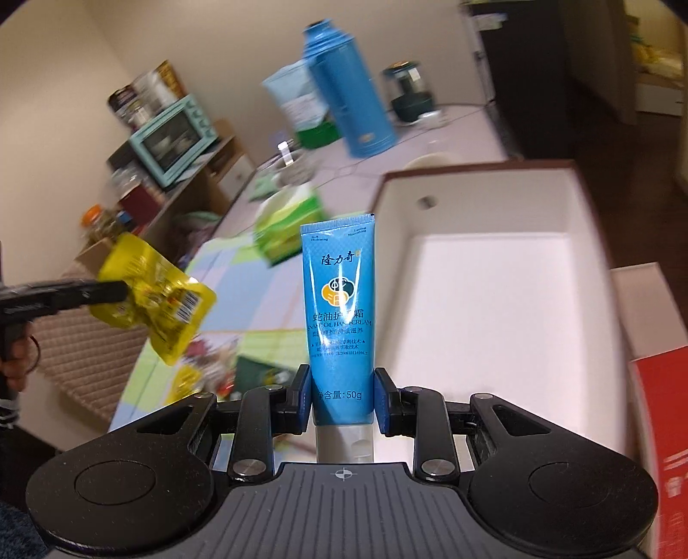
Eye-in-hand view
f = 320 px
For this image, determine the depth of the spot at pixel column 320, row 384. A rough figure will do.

Looks like 12 cm.

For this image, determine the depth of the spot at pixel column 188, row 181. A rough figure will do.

Looks like 117 cm.

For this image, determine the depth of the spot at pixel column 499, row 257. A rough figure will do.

Looks like 38 cm.

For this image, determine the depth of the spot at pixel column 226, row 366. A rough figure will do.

Looks like 42 cm.

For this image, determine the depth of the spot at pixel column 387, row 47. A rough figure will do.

Looks like 96 cm.

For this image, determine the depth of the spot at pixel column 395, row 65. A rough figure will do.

Looks like 65 cm.

